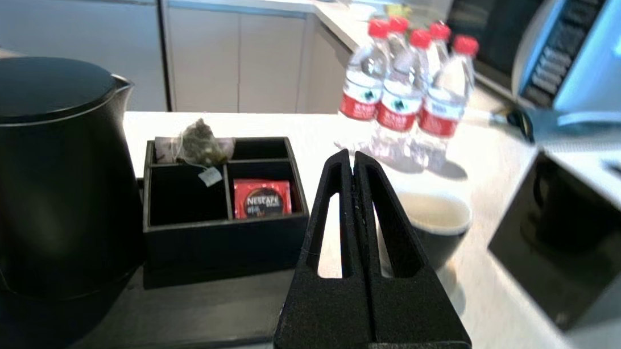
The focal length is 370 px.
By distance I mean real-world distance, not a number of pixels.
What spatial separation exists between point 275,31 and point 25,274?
1.812 metres

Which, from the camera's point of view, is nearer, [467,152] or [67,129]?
[67,129]

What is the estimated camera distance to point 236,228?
1.241ft

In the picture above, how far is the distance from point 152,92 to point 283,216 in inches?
77.61

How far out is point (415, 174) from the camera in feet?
2.005

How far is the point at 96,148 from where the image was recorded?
30.9 centimetres

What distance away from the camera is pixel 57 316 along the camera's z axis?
0.334 metres

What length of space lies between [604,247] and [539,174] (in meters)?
0.096

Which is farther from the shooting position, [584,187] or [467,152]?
[467,152]

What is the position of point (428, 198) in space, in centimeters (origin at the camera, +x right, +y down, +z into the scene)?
(13.7, 2.7, 42.3)

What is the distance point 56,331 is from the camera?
32.3 cm

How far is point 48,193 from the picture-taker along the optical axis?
296 mm

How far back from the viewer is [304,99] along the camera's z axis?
7.065 feet

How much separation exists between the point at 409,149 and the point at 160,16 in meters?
1.692

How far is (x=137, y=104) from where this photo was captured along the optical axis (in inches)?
83.78

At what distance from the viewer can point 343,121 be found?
0.634 metres

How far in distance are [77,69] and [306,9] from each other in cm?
169.4

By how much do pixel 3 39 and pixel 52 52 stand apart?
0.203 meters

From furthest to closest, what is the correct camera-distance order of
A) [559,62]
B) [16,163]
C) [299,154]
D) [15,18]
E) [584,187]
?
[15,18] > [559,62] > [299,154] > [584,187] > [16,163]

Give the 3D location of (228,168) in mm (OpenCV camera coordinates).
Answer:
(-95, -7, 431)

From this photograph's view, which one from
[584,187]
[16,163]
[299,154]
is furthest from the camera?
[299,154]

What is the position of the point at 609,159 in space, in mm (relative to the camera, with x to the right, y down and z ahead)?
(329, -17, 394)

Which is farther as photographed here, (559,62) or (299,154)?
(559,62)
